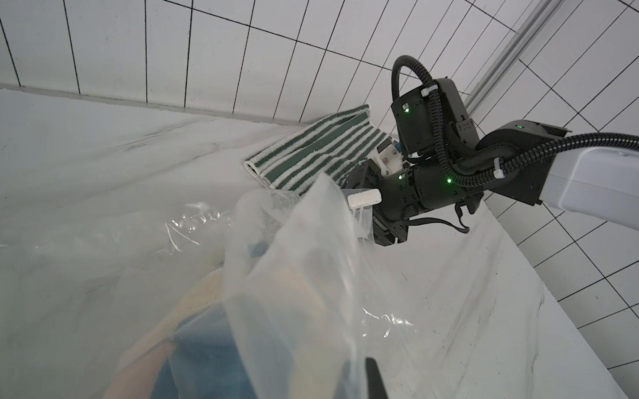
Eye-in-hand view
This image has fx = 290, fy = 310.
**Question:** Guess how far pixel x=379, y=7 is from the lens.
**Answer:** 19.1in

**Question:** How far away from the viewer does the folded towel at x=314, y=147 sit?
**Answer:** 20.5in

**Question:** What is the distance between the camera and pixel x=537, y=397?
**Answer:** 15.6in

